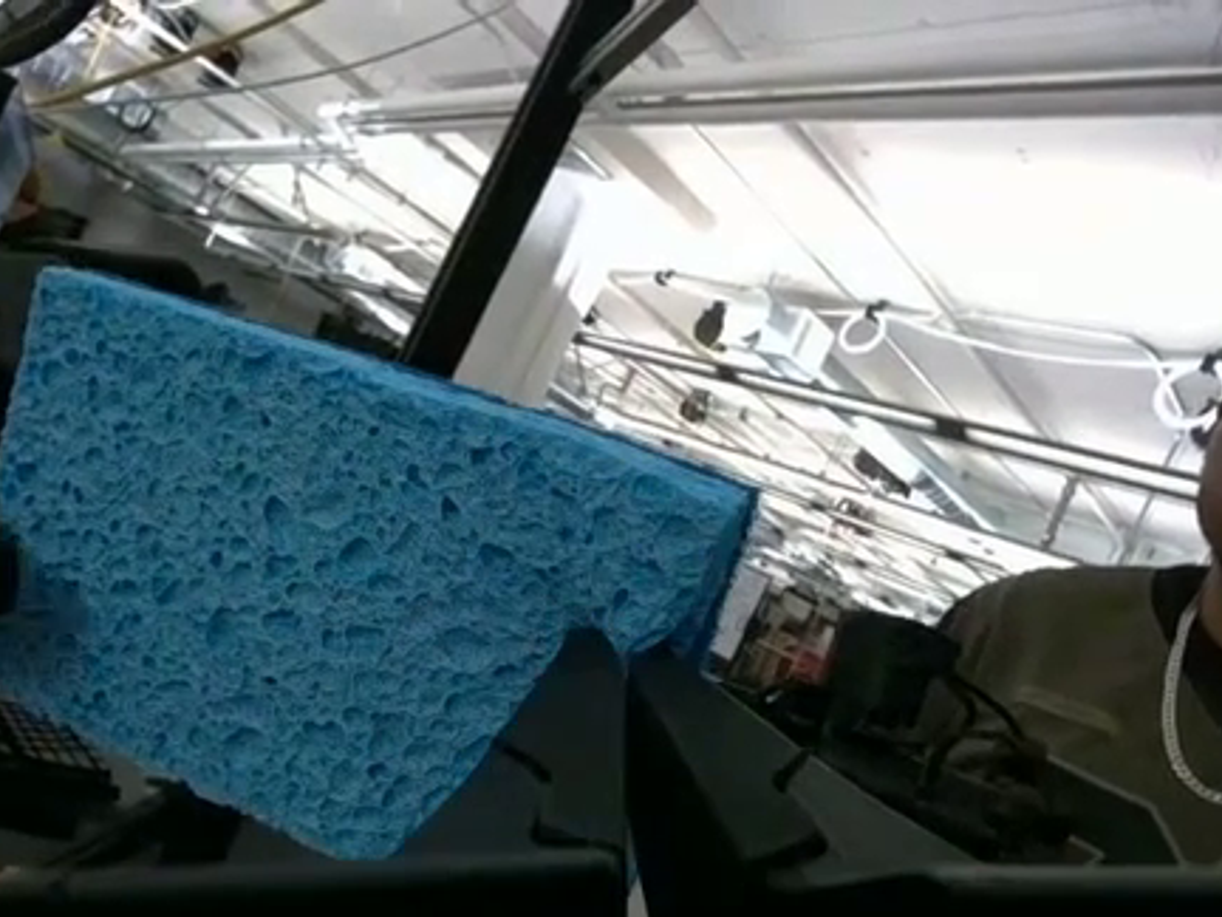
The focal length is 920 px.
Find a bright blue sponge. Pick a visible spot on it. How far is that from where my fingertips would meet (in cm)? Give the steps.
Where the fingertips would meet: at (633, 677), depth ≈ 11.0 cm
Bright blue sponge: at (329, 536), depth ≈ 11.8 cm
Forward = object depth - fingertip depth = 11.8 - 11.0 = 0.8 cm
Right of the fingertips ≈ -3.8 cm
Down from the fingertips ≈ -1.7 cm
Straight-line distance = √(forward² + right² + down²) = √(0.8² + (-3.8)² + (-1.7)²) = 4.2 cm
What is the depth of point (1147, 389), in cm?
376.4
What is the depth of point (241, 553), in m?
0.12
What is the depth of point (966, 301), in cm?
404.3
